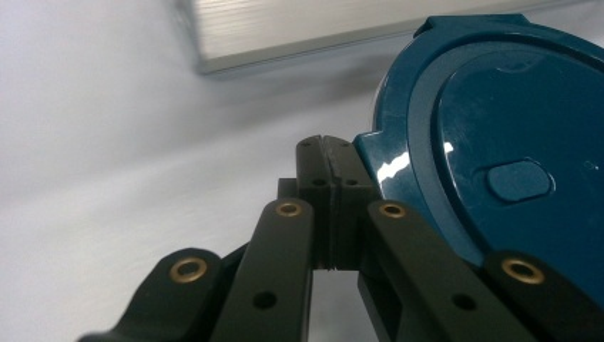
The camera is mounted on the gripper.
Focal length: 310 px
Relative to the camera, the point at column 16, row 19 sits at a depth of 6.7 inches.
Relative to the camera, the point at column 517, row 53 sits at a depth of 5.6 inches.
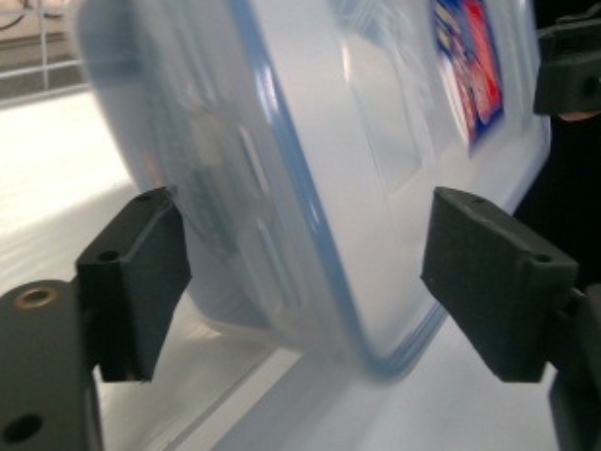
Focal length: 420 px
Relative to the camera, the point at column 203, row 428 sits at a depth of 11.5 inches.
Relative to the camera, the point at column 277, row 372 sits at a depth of 13.4 inches.
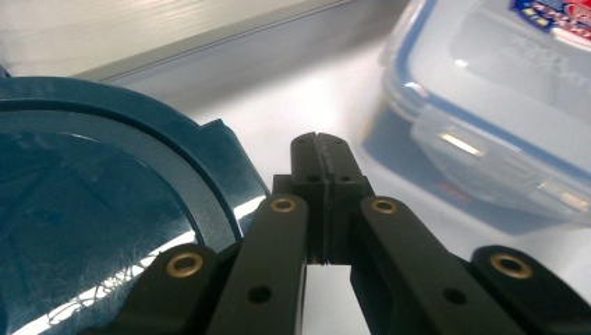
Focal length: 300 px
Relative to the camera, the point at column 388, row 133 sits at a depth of 7.5 inches.
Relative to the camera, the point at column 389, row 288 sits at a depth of 2.4 inches.
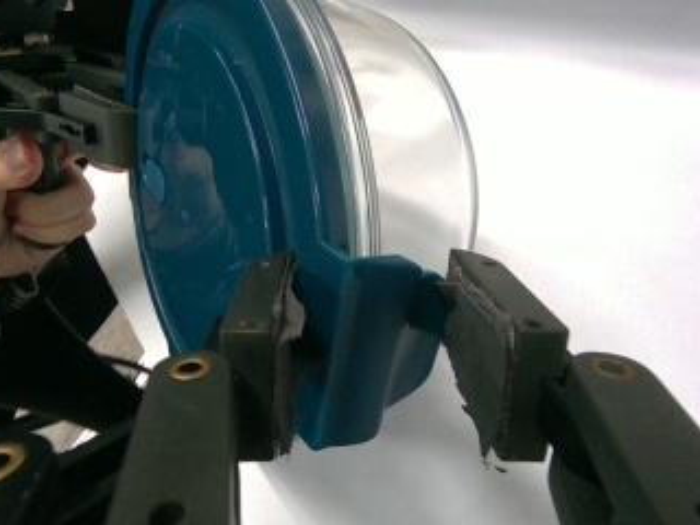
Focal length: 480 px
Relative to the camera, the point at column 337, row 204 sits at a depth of 3.5 inches.
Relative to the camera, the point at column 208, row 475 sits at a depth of 1.9 inches.
